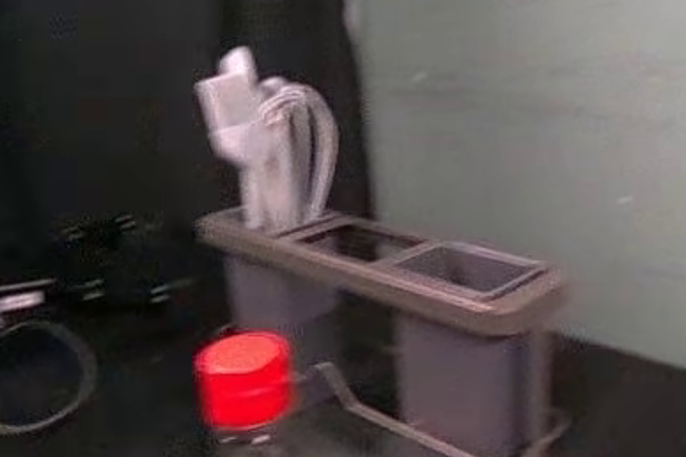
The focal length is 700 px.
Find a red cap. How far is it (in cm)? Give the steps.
Position in the image: (243, 367)
Edges: (242, 333), (242, 427)
Span in the image = 427 - 333 = 94 px
Real span ~ 3.2 cm
Depth = focal length * real span / span in the image = 700 * 3.2 / 94 = 23.8 cm
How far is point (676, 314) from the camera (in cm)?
88.0
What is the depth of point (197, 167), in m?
1.00
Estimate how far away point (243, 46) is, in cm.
98.8
